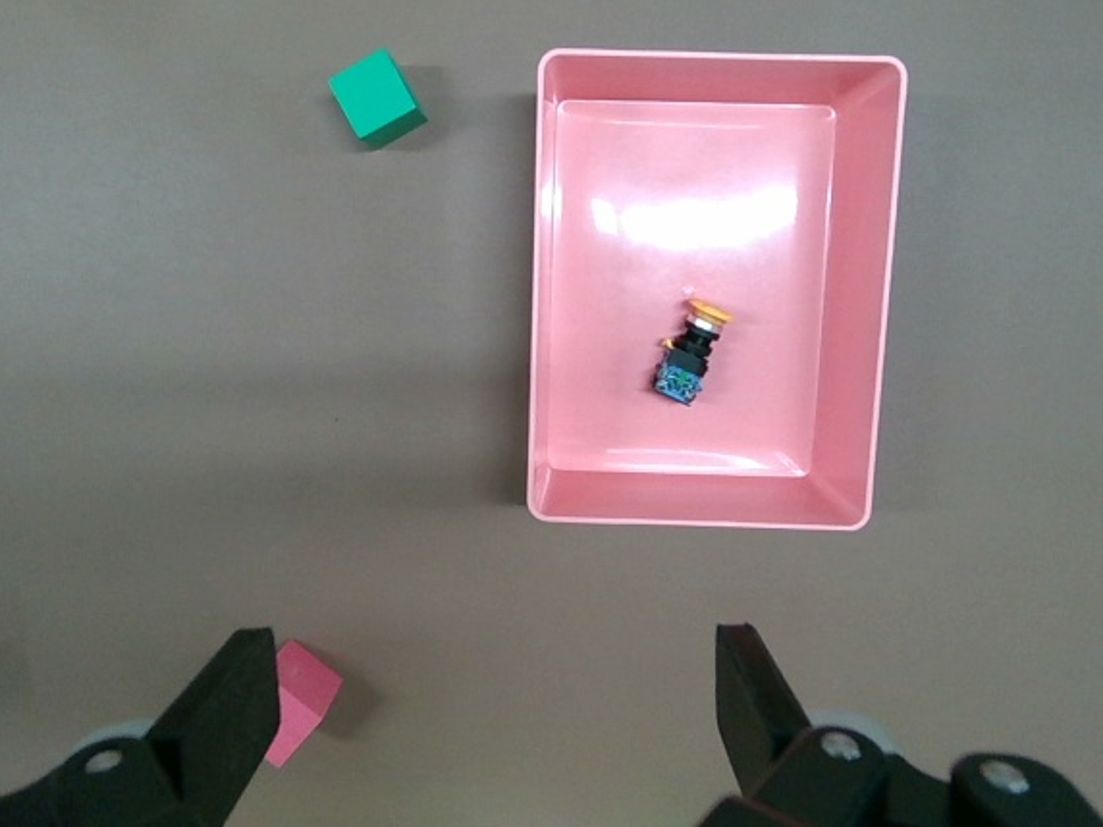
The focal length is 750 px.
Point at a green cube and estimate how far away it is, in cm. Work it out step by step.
Pixel: (373, 93)
Edges: (346, 117), (406, 83)
Span in pixels = √((406 − 346)² + (117 − 83)²) = 69 px
True span ≈ 5.0 cm
Depth = focal length × true span ÷ span in pixels = 750 × 5.0 ÷ 69 = 54.3 cm
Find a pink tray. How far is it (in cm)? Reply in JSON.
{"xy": [727, 180], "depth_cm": 58.3}
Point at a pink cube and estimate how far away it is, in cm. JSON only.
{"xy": [307, 683], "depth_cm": 61.8}
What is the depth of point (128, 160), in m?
0.600
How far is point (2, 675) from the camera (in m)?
0.666
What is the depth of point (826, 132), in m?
0.575
